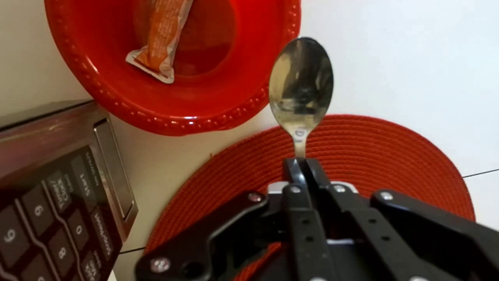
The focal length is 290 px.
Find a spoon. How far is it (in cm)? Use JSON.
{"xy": [301, 83], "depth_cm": 16.5}
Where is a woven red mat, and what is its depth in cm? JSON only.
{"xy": [390, 168], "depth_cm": 27.8}
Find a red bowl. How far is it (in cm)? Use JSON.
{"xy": [218, 89], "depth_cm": 21.6}
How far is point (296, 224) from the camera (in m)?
0.096
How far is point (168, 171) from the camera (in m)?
0.243
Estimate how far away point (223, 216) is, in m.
0.108
